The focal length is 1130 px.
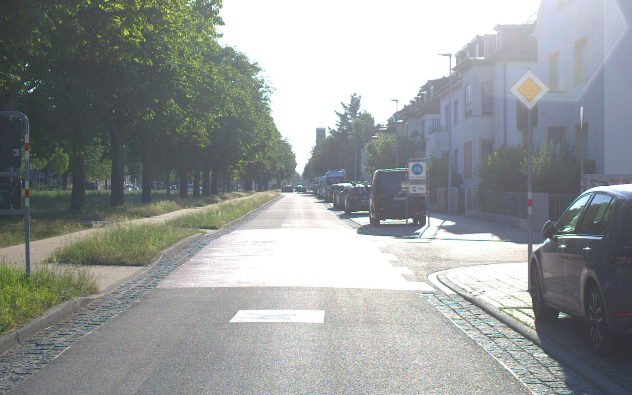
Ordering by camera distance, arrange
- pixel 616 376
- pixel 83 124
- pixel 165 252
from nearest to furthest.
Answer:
pixel 616 376, pixel 165 252, pixel 83 124

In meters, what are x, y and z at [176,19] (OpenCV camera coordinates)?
(-4.18, -5.27, 34.41)

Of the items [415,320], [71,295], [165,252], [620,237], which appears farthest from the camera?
[165,252]

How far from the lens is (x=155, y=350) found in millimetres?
9839

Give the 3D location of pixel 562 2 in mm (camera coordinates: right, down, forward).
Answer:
(9532, -7288, 43251)

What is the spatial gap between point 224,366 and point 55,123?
1351 inches

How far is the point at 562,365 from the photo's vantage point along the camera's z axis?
9305 mm

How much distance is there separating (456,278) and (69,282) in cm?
732

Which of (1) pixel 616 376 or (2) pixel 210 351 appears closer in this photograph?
(1) pixel 616 376

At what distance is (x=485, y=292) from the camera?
15804 mm

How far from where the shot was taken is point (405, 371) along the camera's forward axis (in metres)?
8.88

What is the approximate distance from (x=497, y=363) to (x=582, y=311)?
4.30ft

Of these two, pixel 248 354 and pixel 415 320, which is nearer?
pixel 248 354

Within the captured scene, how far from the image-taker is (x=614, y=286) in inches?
359

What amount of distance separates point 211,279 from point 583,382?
9.27m

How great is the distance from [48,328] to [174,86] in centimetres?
3124

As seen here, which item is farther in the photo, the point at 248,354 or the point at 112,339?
the point at 112,339

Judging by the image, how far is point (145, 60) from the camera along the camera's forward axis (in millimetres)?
42213

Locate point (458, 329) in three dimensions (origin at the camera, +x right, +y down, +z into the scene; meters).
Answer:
(1.50, 1.40, 11.74)

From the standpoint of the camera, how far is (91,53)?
36888mm

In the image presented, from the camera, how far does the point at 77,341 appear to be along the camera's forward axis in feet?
34.0

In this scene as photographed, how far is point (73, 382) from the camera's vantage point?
27.0 ft

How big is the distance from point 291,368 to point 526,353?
2.37m
